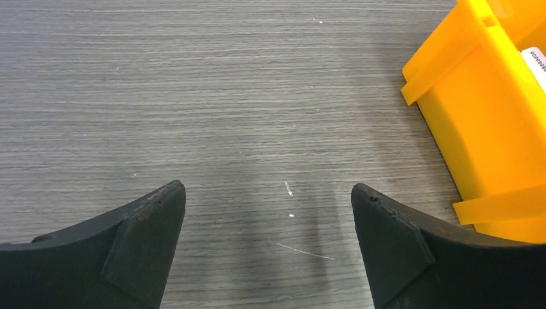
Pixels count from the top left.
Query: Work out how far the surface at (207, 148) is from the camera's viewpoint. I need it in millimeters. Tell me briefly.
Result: About 192 mm from the camera.
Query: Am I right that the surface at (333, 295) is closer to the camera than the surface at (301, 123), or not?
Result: yes
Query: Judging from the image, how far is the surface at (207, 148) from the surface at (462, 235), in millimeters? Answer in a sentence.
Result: I get 153 mm.
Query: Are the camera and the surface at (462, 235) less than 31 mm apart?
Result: no
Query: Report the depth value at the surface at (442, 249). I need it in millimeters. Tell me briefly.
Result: Approximately 70 mm.
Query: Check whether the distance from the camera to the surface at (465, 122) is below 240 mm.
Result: yes
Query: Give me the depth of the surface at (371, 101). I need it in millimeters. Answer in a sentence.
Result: Its depth is about 211 mm.
